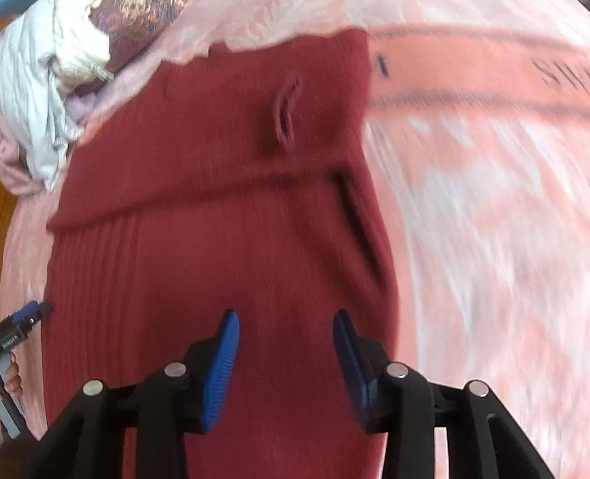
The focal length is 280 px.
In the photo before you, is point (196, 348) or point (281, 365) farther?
point (281, 365)

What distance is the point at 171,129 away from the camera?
0.282 metres

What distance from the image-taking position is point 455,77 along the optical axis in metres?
0.192

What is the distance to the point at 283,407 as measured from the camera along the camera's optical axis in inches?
6.36

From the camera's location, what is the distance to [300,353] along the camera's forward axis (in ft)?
0.552

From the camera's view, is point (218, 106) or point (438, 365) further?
point (218, 106)

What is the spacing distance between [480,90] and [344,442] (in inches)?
11.37

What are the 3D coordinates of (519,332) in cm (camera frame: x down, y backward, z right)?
(5.7, -12.9, 14.3)

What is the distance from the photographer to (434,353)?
146mm

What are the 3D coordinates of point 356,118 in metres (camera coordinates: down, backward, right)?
(-0.092, -0.196, 0.047)

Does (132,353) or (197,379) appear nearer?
(197,379)

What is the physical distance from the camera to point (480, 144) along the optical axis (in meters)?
0.171

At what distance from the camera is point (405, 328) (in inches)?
6.20

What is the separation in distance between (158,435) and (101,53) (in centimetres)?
56.2

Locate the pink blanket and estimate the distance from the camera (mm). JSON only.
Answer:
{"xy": [514, 224], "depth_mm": 149}

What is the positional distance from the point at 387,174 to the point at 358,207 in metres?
0.038

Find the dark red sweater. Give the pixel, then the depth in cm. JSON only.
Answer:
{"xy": [215, 233], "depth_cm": 22.0}

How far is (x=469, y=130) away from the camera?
17.6 cm

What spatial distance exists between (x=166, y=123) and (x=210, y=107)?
0.236 ft
